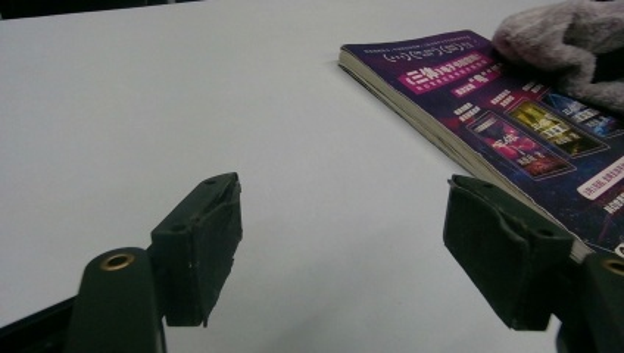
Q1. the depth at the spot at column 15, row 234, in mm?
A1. Somewhere near 149 mm.

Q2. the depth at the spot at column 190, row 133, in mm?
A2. Somewhere near 209 mm.

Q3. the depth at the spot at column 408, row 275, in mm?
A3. Somewhere near 154 mm.

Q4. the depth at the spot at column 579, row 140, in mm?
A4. Somewhere near 234 mm.

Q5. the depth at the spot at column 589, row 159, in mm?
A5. Somewhere near 220 mm.

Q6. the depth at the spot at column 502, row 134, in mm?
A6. Somewhere near 229 mm.

